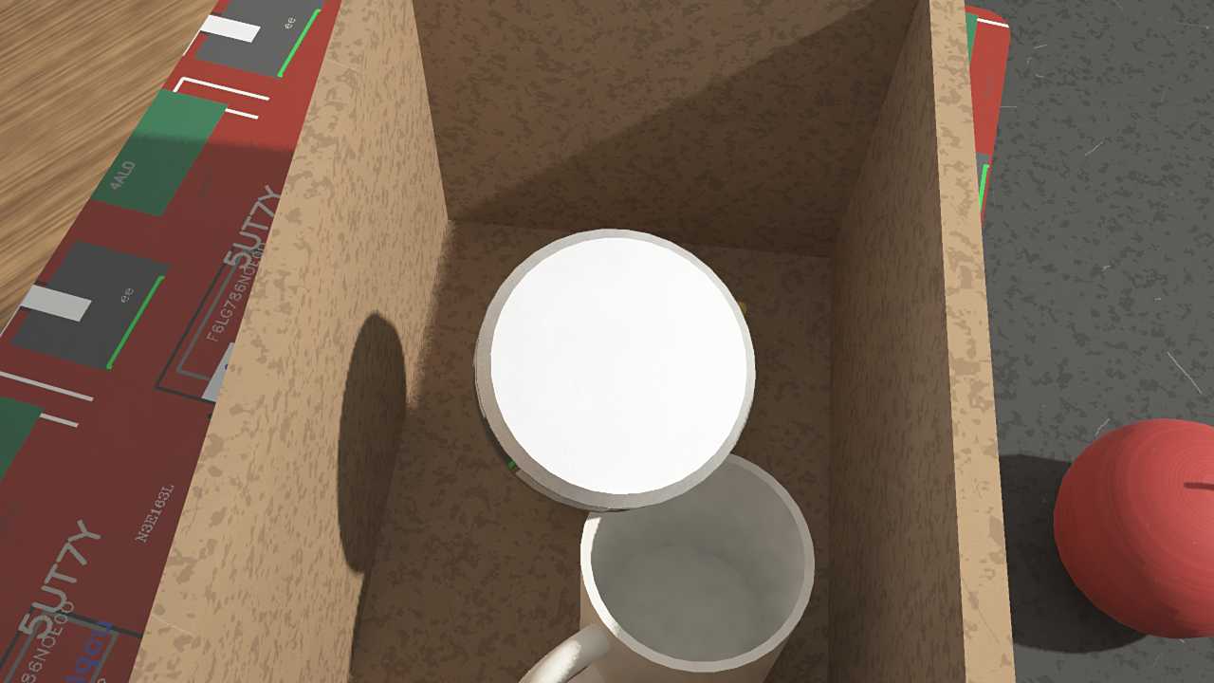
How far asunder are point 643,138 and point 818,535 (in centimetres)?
17.5

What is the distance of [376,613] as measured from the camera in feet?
1.42

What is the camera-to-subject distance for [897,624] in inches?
12.91

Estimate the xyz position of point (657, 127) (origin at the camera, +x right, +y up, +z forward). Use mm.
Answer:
(20, 86, 456)

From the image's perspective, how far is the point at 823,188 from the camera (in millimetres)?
478

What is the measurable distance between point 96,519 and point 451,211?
198mm

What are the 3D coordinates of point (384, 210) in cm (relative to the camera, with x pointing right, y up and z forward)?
(-7.9, 4.7, 40.2)

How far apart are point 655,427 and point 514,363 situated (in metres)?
0.05

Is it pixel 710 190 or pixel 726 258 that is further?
pixel 726 258

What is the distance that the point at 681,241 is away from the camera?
20.54 inches

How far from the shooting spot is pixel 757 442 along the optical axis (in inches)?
18.62

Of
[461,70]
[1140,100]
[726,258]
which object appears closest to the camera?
[461,70]

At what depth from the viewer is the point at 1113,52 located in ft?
1.95

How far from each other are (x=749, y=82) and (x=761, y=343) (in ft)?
0.40

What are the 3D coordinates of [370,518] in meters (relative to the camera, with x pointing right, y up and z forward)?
(-0.090, -0.067, 0.429)

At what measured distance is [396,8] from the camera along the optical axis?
1.279 feet

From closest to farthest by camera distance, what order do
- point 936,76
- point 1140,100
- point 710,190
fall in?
1. point 936,76
2. point 710,190
3. point 1140,100

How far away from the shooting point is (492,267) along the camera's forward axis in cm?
51.4

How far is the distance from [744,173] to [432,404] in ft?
0.53

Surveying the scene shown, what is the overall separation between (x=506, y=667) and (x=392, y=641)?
0.146 ft

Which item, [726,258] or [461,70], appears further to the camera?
[726,258]

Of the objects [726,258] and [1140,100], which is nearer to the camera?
[726,258]

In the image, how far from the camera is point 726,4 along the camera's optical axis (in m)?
0.40
